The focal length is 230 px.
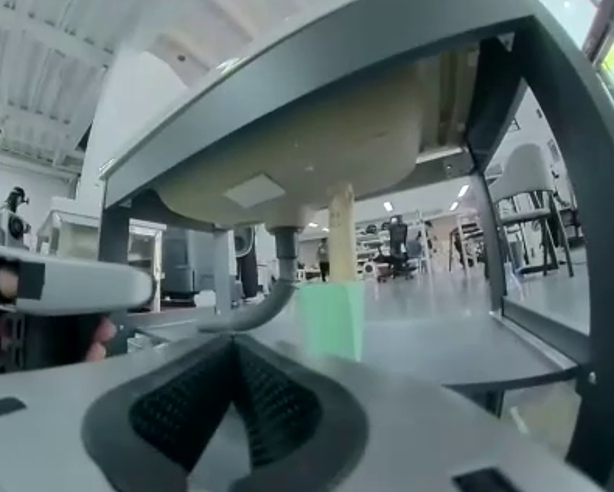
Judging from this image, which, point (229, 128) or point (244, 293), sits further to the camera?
point (244, 293)

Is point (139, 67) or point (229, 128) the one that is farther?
point (139, 67)

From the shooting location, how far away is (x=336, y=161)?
0.919 feet

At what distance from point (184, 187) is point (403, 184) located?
17.11 inches

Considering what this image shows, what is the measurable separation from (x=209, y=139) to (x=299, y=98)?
0.11 m

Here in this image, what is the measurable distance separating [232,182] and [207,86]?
135 mm

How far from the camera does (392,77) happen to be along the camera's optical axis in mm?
207

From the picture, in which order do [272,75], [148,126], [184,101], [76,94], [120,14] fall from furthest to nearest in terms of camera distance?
[76,94], [120,14], [148,126], [184,101], [272,75]

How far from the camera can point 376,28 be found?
146 millimetres

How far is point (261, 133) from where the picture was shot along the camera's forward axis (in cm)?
24.9

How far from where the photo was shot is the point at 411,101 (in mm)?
233

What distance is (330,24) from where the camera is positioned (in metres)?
0.16

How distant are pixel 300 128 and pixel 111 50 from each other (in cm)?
293.3

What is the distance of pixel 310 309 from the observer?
23.9 cm

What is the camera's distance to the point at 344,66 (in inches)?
6.24

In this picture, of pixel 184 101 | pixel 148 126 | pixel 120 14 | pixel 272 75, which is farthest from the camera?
pixel 120 14

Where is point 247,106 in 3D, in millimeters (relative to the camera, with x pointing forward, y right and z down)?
(198, -51, -134)

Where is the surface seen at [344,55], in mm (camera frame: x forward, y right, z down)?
(158, 38, -149)

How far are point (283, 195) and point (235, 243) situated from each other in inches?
66.23

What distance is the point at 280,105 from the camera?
0.18m

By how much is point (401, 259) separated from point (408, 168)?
14.626ft

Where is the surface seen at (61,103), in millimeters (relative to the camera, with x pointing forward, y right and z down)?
(1659, -3141, -1890)

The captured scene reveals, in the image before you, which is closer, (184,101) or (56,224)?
(184,101)
